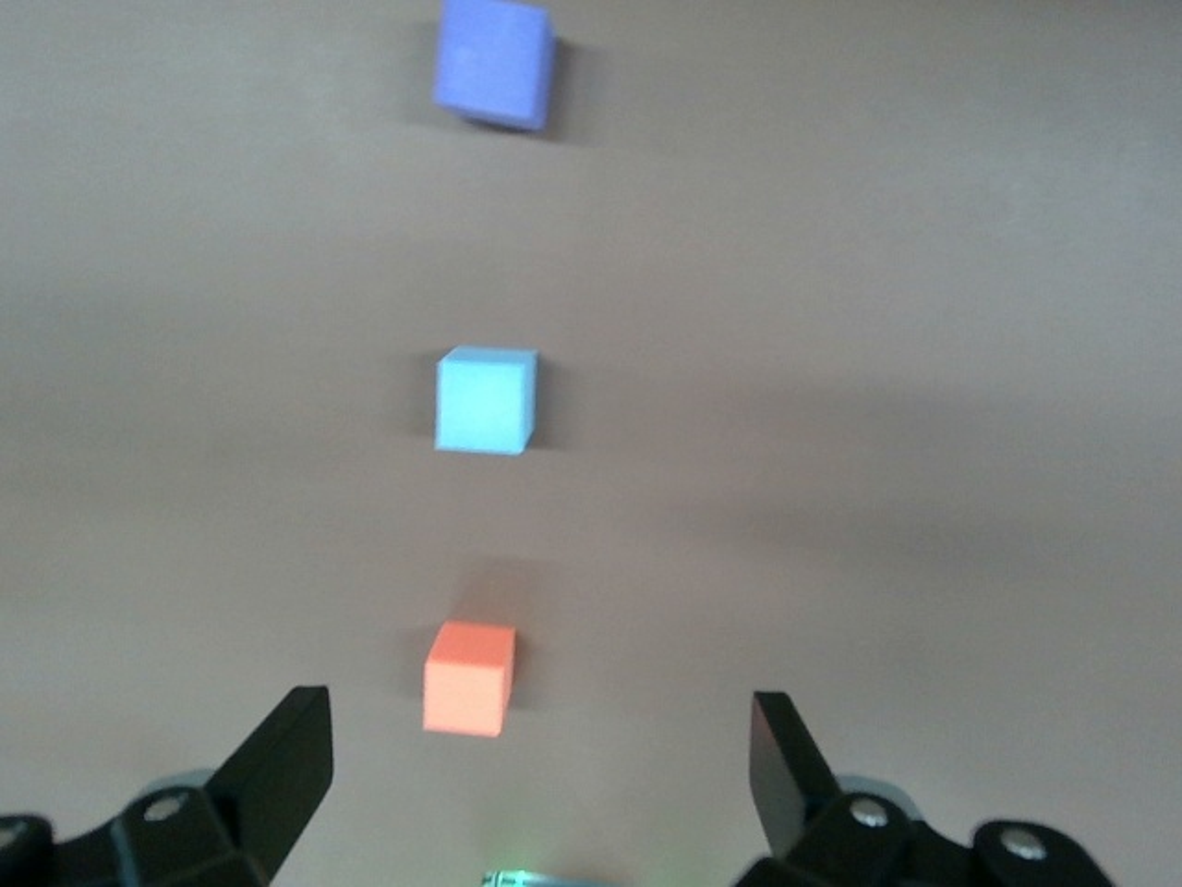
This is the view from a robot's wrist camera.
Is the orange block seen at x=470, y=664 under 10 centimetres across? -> yes
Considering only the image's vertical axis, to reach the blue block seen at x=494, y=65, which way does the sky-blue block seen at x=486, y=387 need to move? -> up
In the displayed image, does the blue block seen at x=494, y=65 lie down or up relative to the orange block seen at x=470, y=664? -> up
